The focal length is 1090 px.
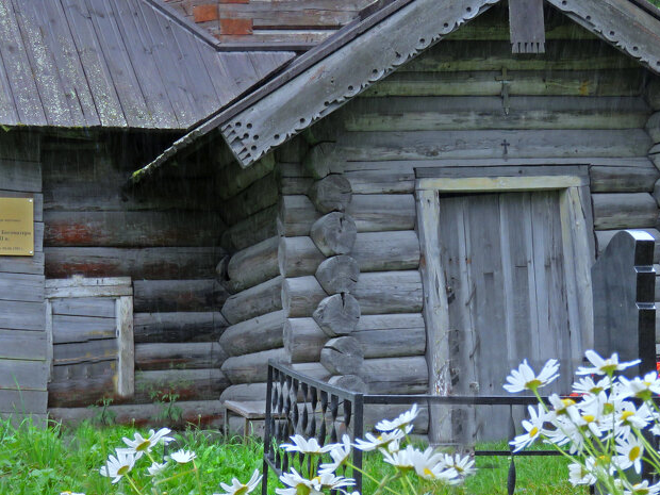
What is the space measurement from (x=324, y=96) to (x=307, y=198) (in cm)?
90

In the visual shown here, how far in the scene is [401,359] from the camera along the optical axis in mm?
8017

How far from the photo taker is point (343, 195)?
7.89 metres

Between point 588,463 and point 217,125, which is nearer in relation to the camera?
point 588,463

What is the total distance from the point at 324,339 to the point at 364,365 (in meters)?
0.35

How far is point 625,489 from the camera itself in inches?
111

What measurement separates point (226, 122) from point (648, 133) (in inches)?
135

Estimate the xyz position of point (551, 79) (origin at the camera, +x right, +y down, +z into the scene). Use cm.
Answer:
(173, -131, 838)

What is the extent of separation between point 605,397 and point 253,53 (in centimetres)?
819

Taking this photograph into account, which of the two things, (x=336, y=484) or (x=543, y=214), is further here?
(x=543, y=214)

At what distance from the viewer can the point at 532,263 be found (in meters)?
8.42

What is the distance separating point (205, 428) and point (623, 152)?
13.9 ft

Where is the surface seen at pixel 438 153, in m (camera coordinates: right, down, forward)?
(0.82, -0.71, 8.20)

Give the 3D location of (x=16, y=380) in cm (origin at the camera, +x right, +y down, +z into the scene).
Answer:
(-249, 105, 889)

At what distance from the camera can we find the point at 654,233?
8.40 metres

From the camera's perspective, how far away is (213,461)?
23.3ft

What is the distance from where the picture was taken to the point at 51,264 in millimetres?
9362

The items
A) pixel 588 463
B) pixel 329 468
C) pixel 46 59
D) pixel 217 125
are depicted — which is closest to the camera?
pixel 588 463

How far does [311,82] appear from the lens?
24.2 ft

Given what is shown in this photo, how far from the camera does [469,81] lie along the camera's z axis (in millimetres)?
8278

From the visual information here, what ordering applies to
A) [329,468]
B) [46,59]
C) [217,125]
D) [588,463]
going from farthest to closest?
[46,59] > [217,125] > [329,468] > [588,463]

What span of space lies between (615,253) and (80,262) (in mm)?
6483

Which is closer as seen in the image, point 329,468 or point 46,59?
point 329,468
